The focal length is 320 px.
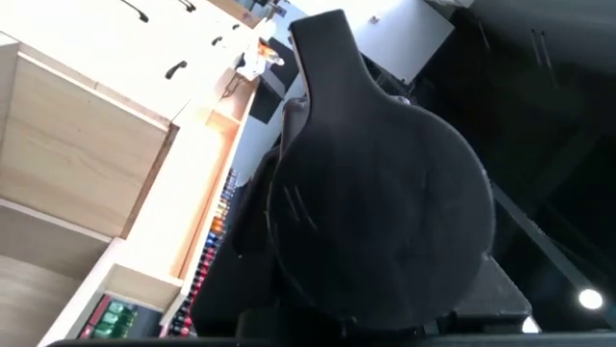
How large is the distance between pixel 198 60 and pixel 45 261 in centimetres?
55.6

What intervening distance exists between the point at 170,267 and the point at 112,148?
353mm

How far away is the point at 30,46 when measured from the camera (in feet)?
1.531

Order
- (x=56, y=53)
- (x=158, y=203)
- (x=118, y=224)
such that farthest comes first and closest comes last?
1. (x=158, y=203)
2. (x=118, y=224)
3. (x=56, y=53)

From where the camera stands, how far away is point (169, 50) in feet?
2.238

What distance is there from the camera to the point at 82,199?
0.613 metres

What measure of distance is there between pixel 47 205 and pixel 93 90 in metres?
0.266

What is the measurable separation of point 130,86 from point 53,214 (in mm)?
323

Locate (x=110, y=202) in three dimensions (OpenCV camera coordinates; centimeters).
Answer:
(-38.9, 6.2, 62.3)

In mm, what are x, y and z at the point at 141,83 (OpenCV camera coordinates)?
(-273, -146, 518)

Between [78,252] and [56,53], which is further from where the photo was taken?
[78,252]

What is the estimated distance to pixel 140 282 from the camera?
27.32 inches

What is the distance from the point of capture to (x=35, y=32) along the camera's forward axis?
1.509ft

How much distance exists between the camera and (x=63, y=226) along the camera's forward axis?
627 millimetres

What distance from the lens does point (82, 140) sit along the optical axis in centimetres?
55.5

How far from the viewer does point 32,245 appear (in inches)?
25.36

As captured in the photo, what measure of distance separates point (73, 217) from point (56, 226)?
0.131ft

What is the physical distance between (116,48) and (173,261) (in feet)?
1.673

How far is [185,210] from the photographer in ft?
3.147

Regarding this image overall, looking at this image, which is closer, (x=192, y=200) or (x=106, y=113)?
(x=106, y=113)

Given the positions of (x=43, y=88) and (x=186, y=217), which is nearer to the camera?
(x=43, y=88)

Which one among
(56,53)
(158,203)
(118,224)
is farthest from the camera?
(158,203)

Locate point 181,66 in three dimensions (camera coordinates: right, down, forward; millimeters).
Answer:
(-258, -219, 652)
